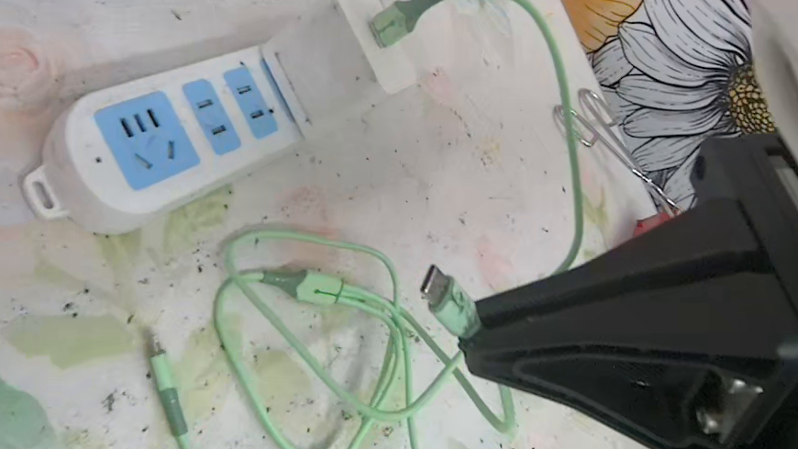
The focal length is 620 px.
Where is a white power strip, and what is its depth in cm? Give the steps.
Pixel: (160, 138)
Edges: (28, 203), (368, 33)
Size in pixels = sqrt((368 - 28)^2 + (203 - 33)^2) = 380 px
Real size: about 15.4 cm
Depth = focal length * real size / size in pixels = 620 * 15.4 / 380 = 25.1 cm
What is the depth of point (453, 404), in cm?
35.4
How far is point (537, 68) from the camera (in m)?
0.59
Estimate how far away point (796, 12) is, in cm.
11.3
